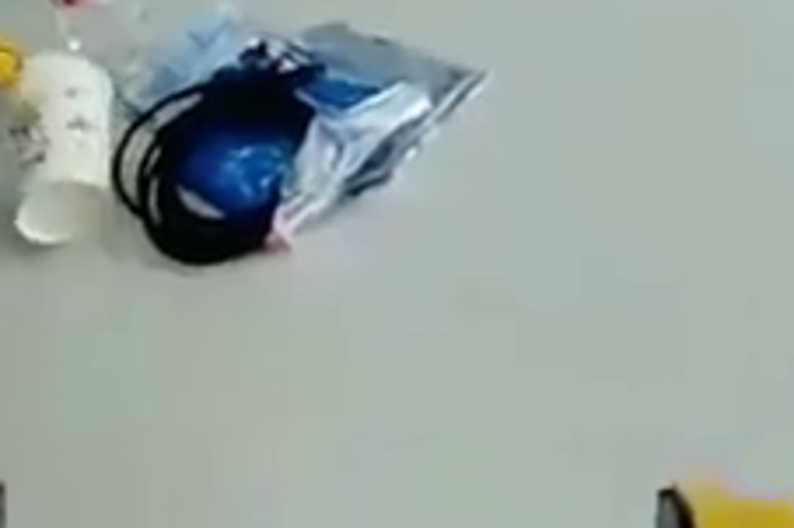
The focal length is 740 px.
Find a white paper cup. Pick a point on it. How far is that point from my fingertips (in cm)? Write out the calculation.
Where the fingertips would meet: at (380, 473), depth ≈ 12.8 cm
White paper cup: at (50, 113), depth ≈ 36.2 cm
Ahead = object depth - fingertip depth = 36.2 - 12.8 = 23.4 cm
Right of the fingertips ≈ -15.0 cm
Down from the fingertips ≈ -8.7 cm
Total distance = sqrt(ahead^2 + right^2 + down^2) = sqrt(23.4^2 + (-15.0)^2 + (-8.7)^2) = 29.1 cm
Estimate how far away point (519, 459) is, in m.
0.23
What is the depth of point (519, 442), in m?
0.24
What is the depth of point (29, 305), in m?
0.34
